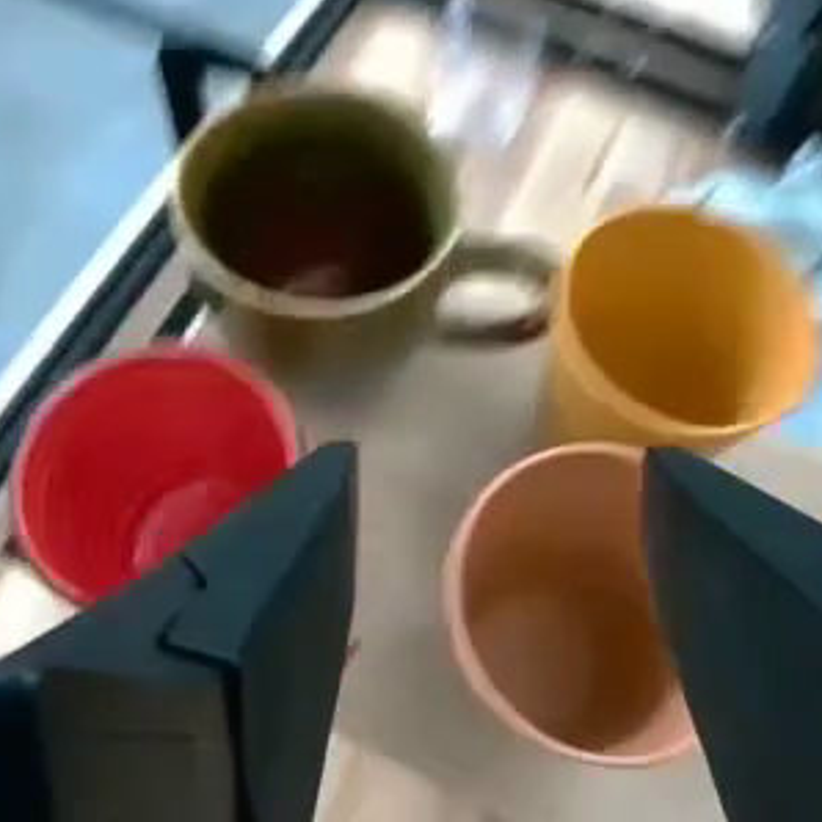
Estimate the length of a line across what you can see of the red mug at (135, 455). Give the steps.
Real size ≈ 8.3 cm
Opposite edges: (21, 538), (251, 372)
Apparent size = √((251 - 21)² + (538 - 372)²) = 284 px
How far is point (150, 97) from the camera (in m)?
1.74
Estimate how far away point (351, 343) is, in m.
0.31
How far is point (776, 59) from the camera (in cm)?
65.7
